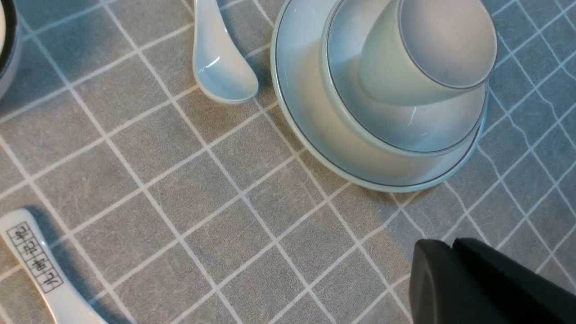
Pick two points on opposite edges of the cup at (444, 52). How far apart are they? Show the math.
True size ≈ 8.2 cm
Opposite edges: (361, 52), (496, 52)
Size in pixels = 496 - 361 = 135 px
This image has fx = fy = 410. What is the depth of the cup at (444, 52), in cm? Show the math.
Depth = focal length * true size / size in pixels = 410 * 8.2 / 135 = 24.9 cm
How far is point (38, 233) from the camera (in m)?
0.224
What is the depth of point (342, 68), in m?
0.288
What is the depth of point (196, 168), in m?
0.266
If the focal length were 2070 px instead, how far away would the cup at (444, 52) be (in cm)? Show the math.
Depth = focal length * true size / size in pixels = 2070 * 8.2 / 135 = 125.7 cm
